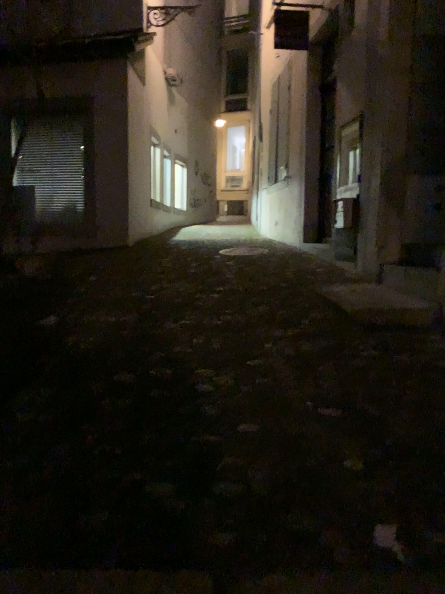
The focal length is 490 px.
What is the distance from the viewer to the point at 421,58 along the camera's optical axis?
4340 millimetres

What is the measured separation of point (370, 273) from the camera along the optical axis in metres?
4.66

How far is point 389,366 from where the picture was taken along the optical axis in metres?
2.75

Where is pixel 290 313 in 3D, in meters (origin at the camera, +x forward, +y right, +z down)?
(3.65, 0.51, 0.17)

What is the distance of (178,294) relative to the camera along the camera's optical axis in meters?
4.12

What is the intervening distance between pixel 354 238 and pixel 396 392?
8.94 feet

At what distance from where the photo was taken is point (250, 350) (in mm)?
2957

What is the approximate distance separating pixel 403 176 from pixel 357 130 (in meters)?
0.71

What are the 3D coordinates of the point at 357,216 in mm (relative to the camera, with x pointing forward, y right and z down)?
(4922, 1358, -749)

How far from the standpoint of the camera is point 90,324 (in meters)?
3.28

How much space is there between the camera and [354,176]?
494 centimetres

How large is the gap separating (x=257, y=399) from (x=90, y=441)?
2.67 ft

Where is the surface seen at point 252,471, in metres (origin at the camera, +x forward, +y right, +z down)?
(1.88, 0.12, 0.69)

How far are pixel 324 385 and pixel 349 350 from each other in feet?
1.66

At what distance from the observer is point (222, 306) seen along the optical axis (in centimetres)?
381

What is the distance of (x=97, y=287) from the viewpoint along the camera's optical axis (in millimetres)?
4355
